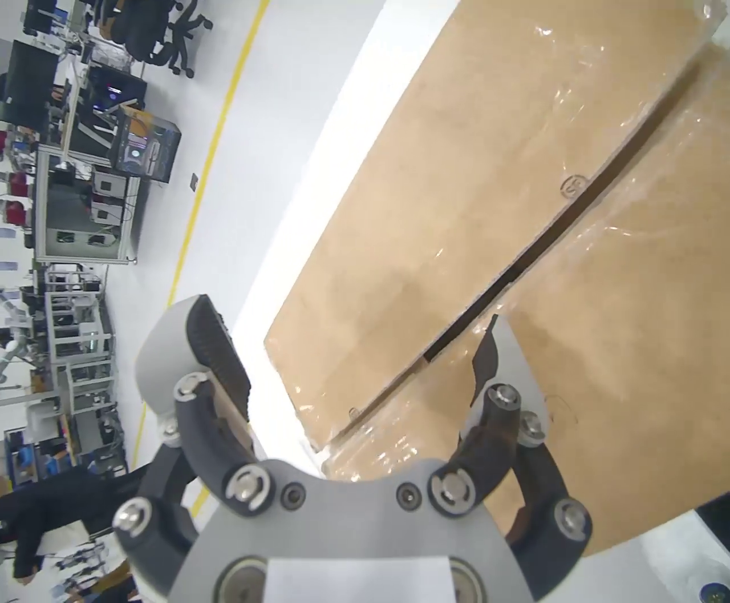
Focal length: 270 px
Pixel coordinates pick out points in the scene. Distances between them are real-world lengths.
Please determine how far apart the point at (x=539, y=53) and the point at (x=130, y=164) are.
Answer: 3.0 metres.
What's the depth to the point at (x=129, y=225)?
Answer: 2.7 metres.
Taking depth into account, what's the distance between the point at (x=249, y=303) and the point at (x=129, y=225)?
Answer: 3.1 metres.
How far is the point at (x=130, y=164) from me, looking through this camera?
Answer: 2.1 metres.
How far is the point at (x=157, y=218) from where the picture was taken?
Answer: 2.5 metres.
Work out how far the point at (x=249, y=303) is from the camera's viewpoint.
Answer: 0.6 metres.
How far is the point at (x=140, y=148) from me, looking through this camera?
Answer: 2.1 metres.
